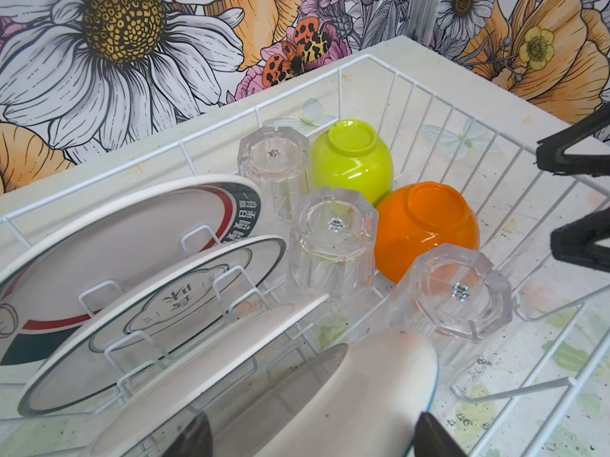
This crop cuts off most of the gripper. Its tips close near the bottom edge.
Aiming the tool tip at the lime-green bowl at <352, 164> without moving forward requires 1.7 inches right and 0.7 inches up.
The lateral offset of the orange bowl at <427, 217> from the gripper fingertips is 4.2 inches right.
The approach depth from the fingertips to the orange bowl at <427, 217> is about 8.3 inches.
